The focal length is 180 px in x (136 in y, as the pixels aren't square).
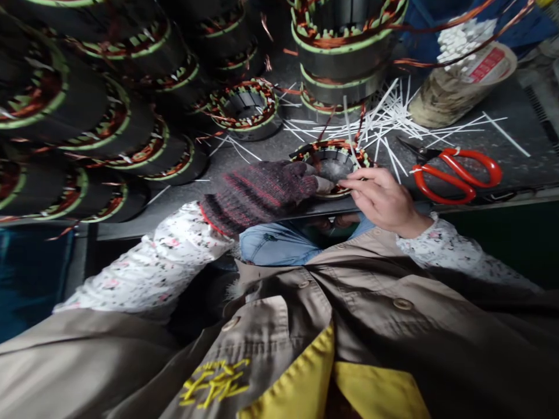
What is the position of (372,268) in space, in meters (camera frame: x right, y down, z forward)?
(0.179, 0.152, 0.330)

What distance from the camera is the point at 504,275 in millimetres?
187

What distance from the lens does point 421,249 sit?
0.216 meters

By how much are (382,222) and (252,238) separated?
34.9 centimetres

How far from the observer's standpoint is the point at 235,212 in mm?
189

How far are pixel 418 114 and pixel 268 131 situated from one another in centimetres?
24.8

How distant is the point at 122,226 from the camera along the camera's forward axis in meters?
0.382

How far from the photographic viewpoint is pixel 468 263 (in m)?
0.198

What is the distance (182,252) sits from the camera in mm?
198

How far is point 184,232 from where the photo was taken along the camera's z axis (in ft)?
0.620

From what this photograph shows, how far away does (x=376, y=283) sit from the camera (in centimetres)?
22.4

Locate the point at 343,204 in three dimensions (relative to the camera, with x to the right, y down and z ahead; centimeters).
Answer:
(10.6, -1.1, 29.0)

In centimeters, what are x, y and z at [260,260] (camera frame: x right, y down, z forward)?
(-4.5, 17.0, 46.6)

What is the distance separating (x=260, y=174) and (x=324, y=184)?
70mm

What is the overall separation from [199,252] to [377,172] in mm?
236

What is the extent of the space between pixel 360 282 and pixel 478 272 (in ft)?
0.470

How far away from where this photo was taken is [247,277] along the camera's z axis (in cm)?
49.4

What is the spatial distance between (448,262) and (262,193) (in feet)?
0.849
